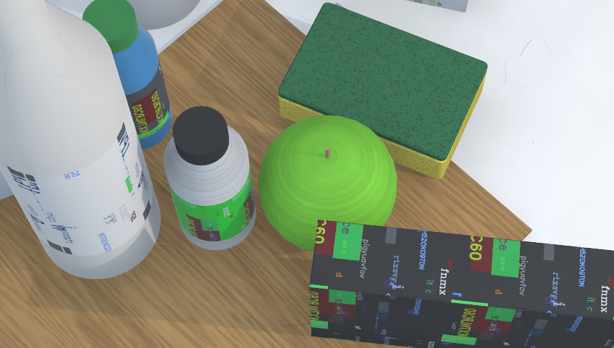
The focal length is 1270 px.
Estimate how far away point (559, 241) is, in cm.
79.0
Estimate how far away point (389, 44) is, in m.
0.810
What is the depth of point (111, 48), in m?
0.717
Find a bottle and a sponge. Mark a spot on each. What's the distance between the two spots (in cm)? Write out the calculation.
Bottle: at (210, 180), depth ≈ 70.8 cm
Sponge: at (384, 86), depth ≈ 79.7 cm
Offset across the image ≈ 11.8 cm
Depth offset = 79.7 − 70.8 = 8.9 cm
Distance = √(offset across the image² + depth offset²) = √(11.8² + 8.9²) = 14.8 cm
